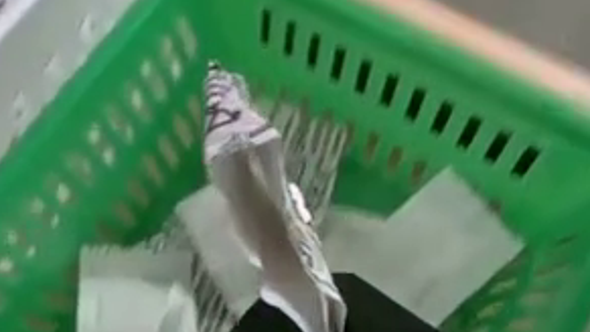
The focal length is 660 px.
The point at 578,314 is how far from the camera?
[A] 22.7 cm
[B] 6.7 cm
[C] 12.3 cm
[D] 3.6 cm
[C]
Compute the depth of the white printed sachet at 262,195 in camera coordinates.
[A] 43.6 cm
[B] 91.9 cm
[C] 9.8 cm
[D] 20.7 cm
[C]
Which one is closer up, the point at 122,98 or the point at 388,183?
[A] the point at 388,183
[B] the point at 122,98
[B]
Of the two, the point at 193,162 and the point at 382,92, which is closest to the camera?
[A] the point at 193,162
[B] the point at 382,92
[B]
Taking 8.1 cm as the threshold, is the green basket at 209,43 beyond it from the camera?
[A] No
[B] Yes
[B]
